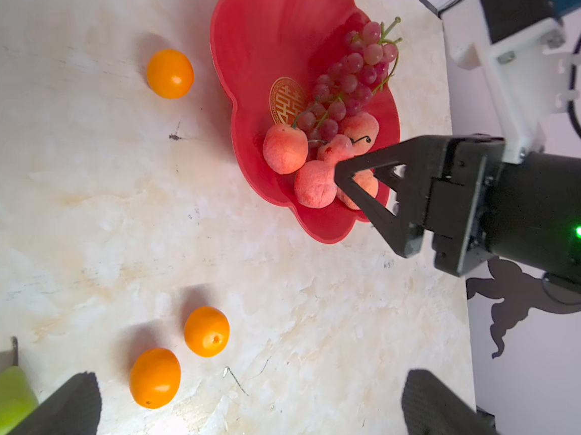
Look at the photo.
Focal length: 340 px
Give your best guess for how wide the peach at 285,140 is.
about 4.0 centimetres
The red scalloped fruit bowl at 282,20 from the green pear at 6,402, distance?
about 34.7 centimetres
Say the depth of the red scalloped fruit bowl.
about 33.7 centimetres
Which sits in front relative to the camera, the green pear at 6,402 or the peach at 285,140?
the green pear
